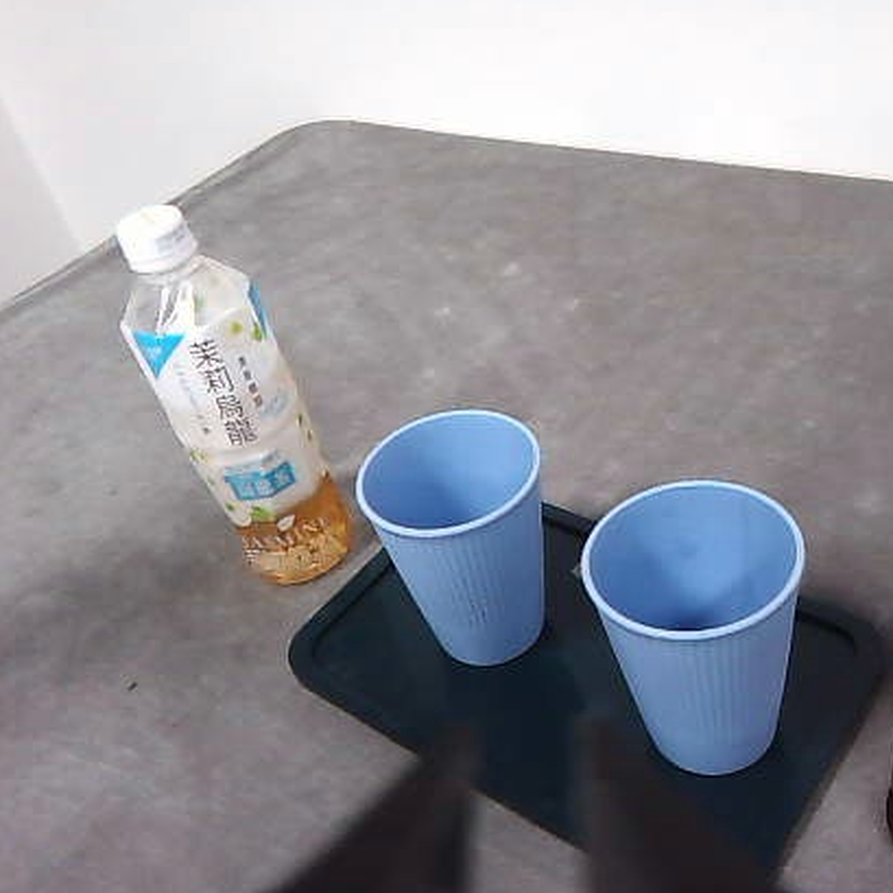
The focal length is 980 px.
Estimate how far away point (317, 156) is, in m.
0.985
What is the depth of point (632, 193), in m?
0.815
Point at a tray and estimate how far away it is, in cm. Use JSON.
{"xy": [365, 653], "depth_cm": 50.0}
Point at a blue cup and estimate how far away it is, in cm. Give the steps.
Pixel: (691, 570)
Opposite edges: (662, 751), (705, 482)
Size in the image = sqrt((705 - 662)^2 + (751 - 482)^2) = 272 px
Actual size: about 11.5 cm
Distance from the camera = focal length * actual size / size in the image = 980 * 11.5 / 272 = 41.4 cm
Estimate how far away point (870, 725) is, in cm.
42.6
